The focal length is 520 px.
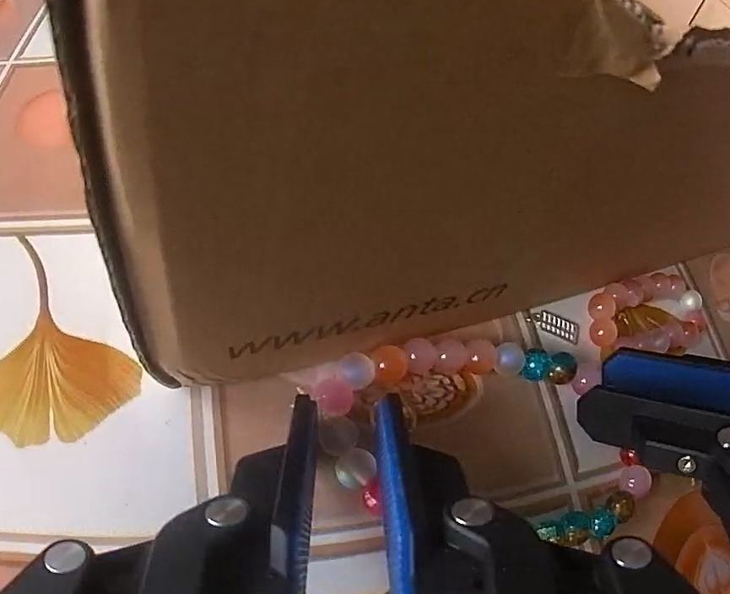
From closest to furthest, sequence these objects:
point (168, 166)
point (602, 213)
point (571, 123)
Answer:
point (168, 166) < point (571, 123) < point (602, 213)

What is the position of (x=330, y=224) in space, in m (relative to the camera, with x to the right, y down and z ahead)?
(-0.006, -0.012, 0.087)

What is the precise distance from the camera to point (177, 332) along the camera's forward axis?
9.7 cm

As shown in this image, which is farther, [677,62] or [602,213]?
[602,213]

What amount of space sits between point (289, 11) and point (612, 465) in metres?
0.145

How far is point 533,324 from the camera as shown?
0.159 metres

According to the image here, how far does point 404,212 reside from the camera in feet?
0.301

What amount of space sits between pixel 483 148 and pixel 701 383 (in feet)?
0.295

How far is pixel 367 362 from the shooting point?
13.7 cm

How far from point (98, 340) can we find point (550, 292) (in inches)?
5.28

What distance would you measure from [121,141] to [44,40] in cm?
20.5

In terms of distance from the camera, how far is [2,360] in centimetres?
11.3

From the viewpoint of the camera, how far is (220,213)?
0.248ft

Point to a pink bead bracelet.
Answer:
(646, 305)

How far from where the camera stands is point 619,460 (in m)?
0.138

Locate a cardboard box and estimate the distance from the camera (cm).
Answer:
[423, 128], 7.5 cm

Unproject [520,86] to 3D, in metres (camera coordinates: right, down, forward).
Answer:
(0.024, -0.032, 0.072)

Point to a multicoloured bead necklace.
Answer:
[448, 354]

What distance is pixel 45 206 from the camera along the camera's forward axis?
0.142 m

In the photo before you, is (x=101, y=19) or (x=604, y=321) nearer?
(x=101, y=19)
